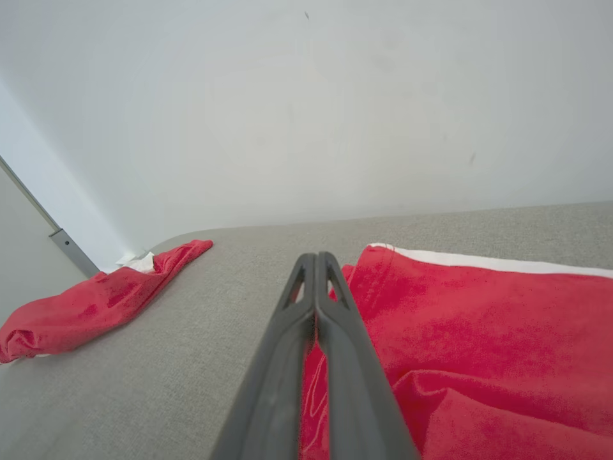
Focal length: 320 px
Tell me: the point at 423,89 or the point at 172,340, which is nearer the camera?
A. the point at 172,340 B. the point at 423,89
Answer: A.
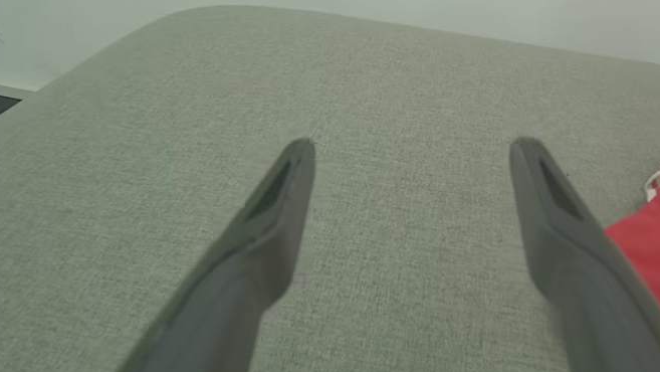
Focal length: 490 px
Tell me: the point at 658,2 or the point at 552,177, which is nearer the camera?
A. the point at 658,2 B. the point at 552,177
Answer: B.
